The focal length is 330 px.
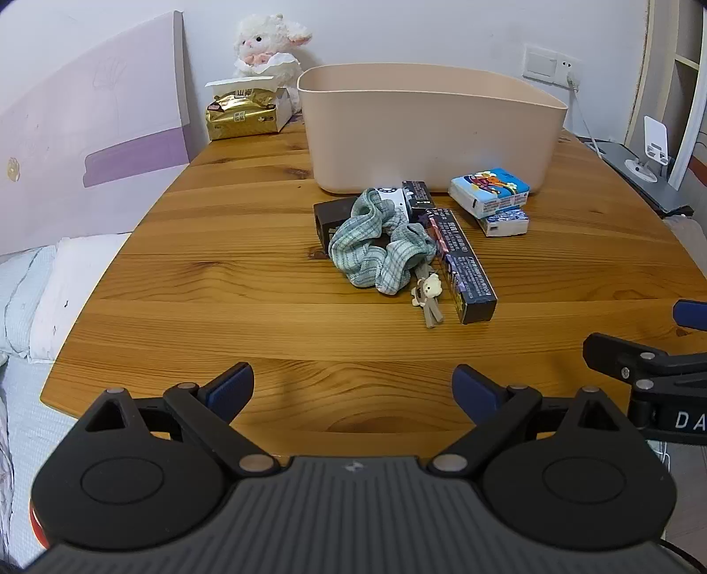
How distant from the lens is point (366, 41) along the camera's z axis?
57.7cm

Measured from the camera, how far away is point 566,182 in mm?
385

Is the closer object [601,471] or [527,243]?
[601,471]

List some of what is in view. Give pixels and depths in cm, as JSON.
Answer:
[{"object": "plush lamb", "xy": [265, 49], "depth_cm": 49.9}, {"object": "long black box", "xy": [466, 270], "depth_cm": 23.1}, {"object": "wooden table", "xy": [221, 287], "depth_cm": 26.2}, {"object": "beige bin", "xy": [424, 133], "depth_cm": 28.1}, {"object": "small bear charm", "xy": [427, 296], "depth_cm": 22.6}, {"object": "green plaid cloth", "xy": [380, 247], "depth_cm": 23.8}]

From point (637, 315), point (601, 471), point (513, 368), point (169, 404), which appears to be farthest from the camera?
point (637, 315)

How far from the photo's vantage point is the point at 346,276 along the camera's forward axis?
0.265 meters

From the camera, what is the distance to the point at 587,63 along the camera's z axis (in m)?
0.536

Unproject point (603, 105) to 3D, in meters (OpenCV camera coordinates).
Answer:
(0.690, -0.500, 0.609)

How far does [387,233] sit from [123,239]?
2.720 ft

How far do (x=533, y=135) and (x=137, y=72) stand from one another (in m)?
0.803

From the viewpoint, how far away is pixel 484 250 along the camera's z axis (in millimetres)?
282

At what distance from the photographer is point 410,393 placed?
192 millimetres

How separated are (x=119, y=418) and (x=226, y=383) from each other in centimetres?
4.6

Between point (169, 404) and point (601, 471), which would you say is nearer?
point (601, 471)

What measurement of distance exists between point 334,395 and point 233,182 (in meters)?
0.318

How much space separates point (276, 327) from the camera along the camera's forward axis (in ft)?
0.759

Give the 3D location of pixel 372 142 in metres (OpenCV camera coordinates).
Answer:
(0.017, -0.136, 0.292)

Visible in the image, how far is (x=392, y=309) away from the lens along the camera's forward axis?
0.239 metres
